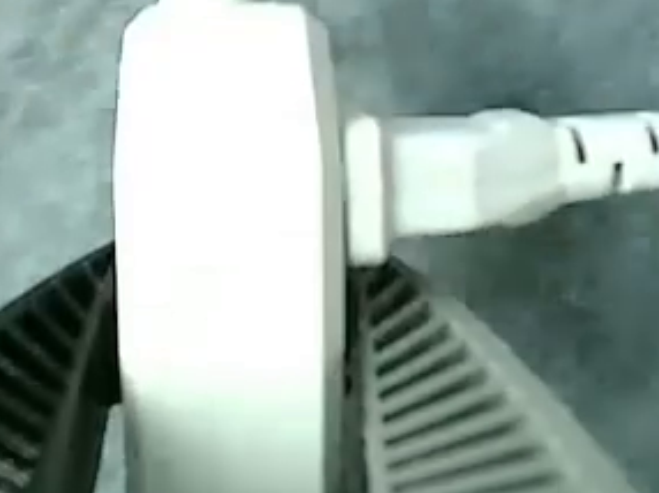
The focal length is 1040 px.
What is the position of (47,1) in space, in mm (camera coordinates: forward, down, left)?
(147, -36, 41)

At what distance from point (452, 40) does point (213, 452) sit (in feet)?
0.22

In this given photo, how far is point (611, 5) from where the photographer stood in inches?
5.48

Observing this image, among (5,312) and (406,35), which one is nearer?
(5,312)

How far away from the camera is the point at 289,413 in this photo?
0.11 metres

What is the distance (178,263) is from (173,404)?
0.58 inches

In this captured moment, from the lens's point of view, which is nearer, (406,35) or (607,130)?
(607,130)

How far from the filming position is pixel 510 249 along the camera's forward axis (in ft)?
0.50

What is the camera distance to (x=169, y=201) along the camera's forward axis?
10.2 centimetres

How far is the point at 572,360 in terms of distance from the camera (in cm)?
15.8

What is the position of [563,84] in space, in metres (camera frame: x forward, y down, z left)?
(0.144, -0.022, -0.031)

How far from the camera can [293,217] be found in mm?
103

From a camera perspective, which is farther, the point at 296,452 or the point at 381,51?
the point at 381,51

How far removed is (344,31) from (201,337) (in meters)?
0.06

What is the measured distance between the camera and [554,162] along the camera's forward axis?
116 millimetres

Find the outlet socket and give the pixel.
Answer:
[229,243]

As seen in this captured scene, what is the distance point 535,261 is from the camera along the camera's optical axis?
0.504ft
